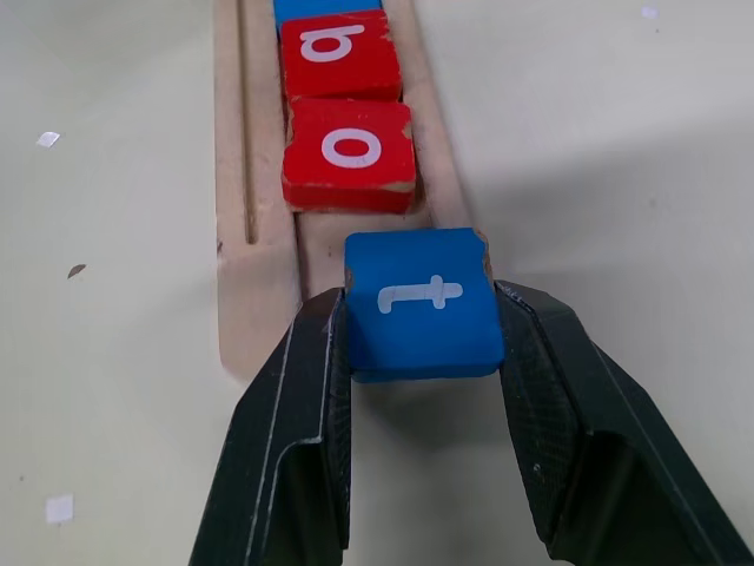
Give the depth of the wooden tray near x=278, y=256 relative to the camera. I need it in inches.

roughly 4.5 in

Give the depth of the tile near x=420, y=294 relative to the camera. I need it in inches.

roughly 3.7 in

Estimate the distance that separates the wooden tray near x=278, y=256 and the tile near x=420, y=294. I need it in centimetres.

roughly 4.0 cm

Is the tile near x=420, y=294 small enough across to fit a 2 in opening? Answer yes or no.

yes

